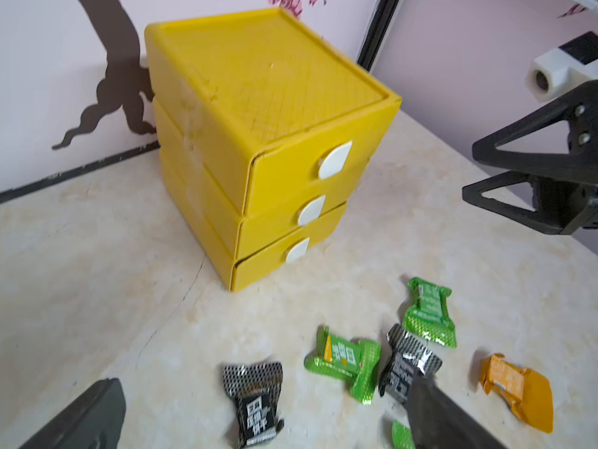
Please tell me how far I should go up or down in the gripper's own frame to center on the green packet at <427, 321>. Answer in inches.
down by 8.2 in
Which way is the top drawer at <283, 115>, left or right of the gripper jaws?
right
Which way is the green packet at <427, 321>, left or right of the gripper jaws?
right
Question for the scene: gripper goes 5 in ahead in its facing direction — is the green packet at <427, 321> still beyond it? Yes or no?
yes
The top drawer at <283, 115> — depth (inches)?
~10.5 in
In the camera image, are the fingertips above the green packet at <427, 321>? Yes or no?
no
